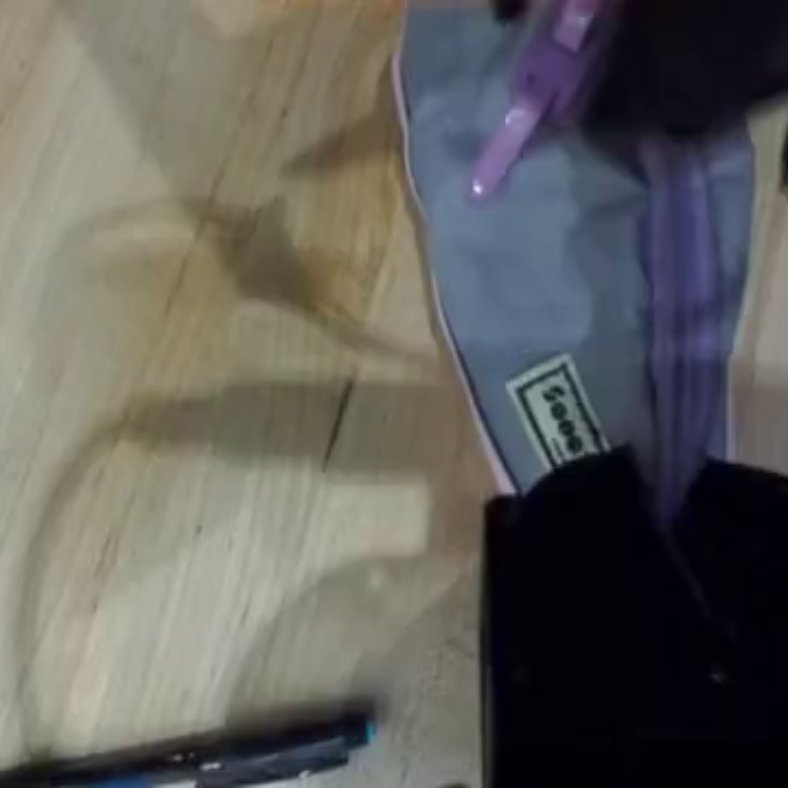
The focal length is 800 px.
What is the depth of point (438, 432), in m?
0.270
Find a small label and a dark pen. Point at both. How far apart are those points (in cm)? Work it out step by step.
Small label: at (561, 412), depth ~ 19.9 cm
Dark pen: at (187, 754), depth ~ 24.8 cm
Difference in the image plane ~ 15.4 cm
Depth difference = 24.8 - 19.9 = 4.9 cm
Distance = sqrt(difference in the image plane**2 + depth difference**2) = sqrt(15.4**2 + 4.9**2) = 16.2 cm
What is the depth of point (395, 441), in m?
0.269
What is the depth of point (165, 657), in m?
0.254
